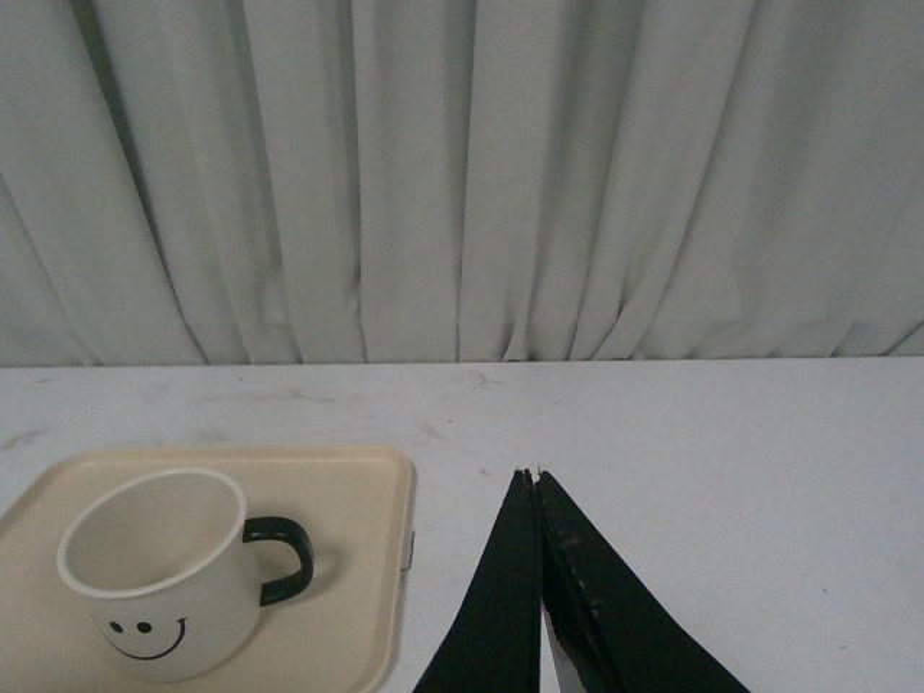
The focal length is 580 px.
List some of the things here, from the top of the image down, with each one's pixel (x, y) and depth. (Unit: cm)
- gray curtain: [182, 181]; 50.5 cm
- white smiley mug: [163, 565]; 38.6 cm
- beige tray: [337, 637]; 36.0 cm

